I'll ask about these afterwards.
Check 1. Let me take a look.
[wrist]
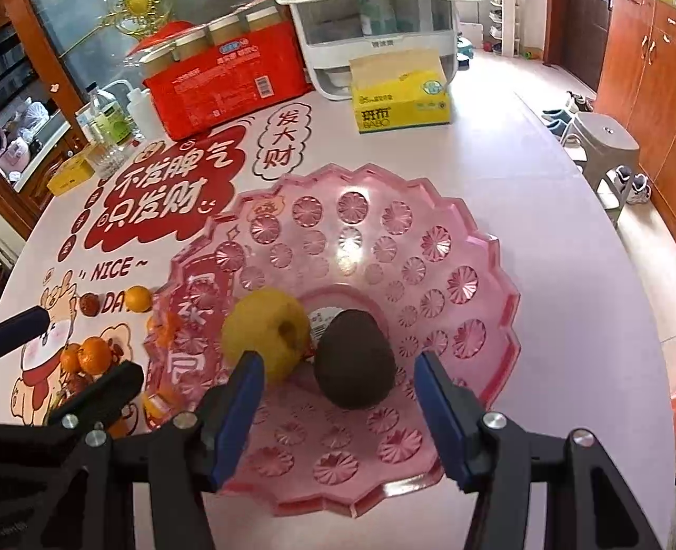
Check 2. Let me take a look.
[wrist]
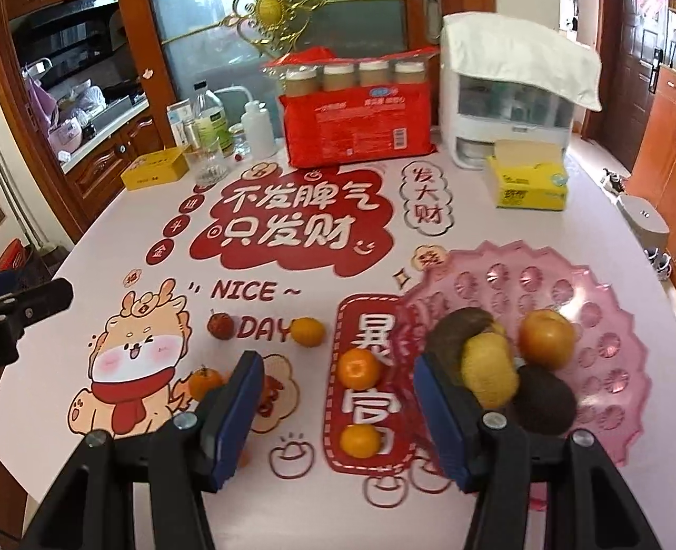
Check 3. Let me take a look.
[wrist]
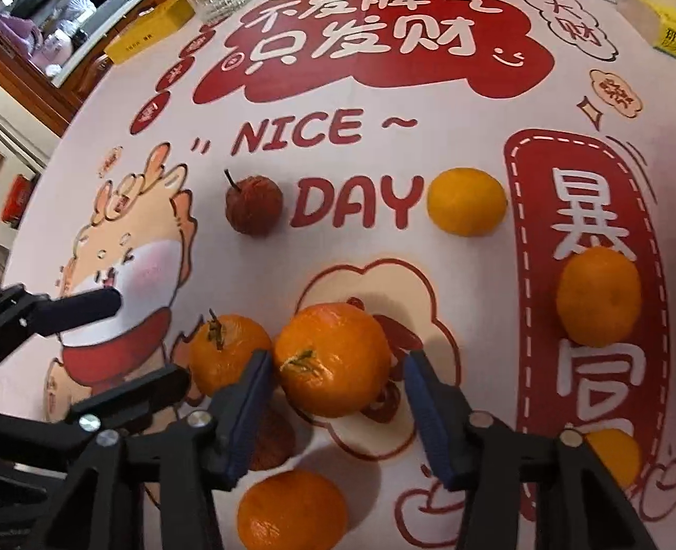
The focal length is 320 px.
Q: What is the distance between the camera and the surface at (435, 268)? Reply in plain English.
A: Looks like 14.3 centimetres.
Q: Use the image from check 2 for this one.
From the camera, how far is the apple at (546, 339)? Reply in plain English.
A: 25.0 centimetres.
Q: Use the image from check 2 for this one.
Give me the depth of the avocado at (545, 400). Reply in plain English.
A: Somewhere near 22.0 centimetres.
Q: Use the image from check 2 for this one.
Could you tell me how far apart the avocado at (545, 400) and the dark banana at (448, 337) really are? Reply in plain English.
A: Around 10.8 centimetres.
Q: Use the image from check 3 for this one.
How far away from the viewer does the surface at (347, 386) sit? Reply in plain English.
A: I'd say 10.3 centimetres.
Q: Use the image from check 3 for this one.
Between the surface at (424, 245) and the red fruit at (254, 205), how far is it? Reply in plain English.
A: Estimated: 8.5 centimetres.
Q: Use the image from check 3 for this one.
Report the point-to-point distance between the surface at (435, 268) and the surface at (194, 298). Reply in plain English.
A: Approximately 13.2 centimetres.
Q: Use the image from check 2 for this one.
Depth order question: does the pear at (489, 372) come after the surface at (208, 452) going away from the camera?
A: Yes
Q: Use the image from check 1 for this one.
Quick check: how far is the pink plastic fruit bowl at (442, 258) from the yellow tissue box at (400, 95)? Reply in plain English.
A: They're about 26.6 centimetres apart.
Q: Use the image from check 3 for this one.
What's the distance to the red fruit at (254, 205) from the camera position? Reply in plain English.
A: The depth is 15.3 centimetres.
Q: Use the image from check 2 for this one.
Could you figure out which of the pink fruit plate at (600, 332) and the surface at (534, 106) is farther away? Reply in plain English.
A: The surface at (534, 106).
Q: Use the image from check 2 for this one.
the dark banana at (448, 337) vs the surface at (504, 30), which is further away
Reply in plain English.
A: The surface at (504, 30) is deeper.
